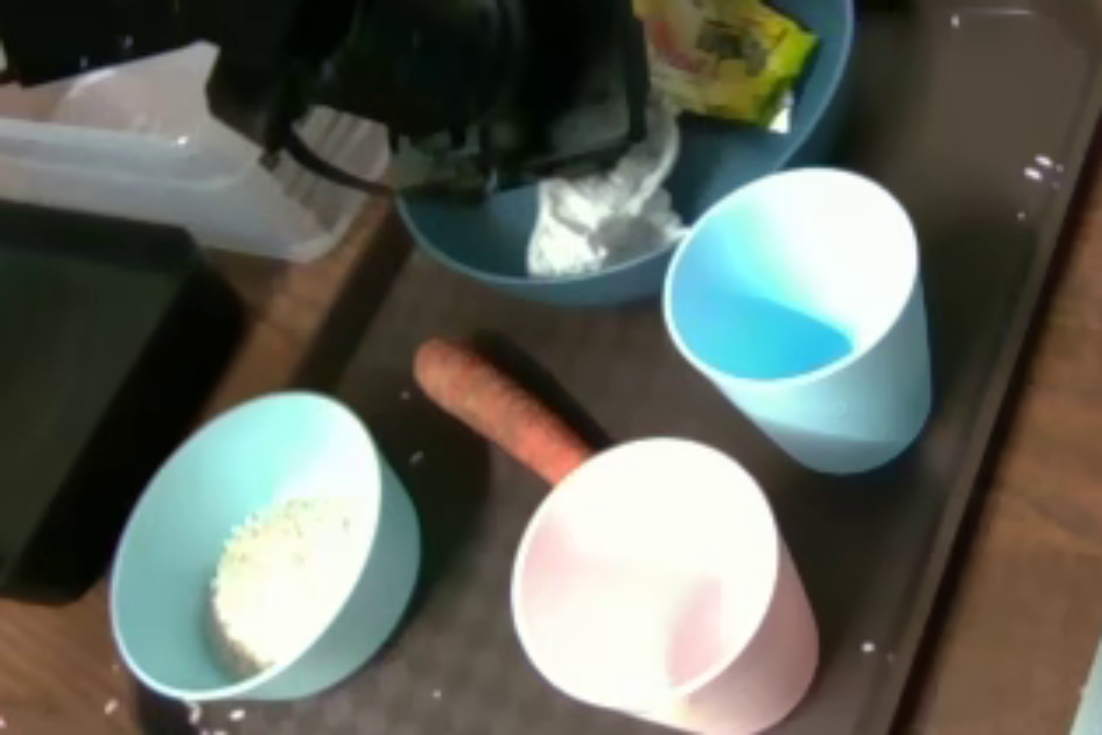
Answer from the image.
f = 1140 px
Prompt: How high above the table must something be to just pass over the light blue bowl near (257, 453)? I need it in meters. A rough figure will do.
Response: roughly 0.05 m

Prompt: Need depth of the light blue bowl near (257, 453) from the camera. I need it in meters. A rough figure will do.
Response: roughly 0.45 m

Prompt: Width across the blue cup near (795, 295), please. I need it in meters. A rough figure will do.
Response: roughly 0.07 m

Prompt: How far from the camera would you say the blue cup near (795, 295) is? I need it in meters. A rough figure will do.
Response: roughly 0.37 m

